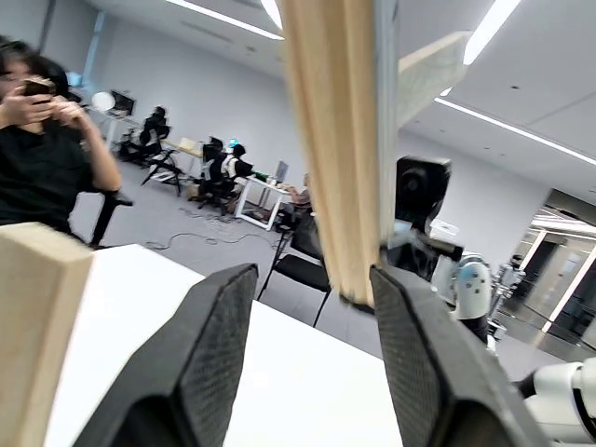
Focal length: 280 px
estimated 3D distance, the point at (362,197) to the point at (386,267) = 4.6 cm
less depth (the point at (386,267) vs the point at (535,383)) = the point at (386,267)
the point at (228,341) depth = 7.6 cm
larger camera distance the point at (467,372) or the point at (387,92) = the point at (387,92)
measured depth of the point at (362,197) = 12.5 cm
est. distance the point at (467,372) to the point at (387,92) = 9.8 cm
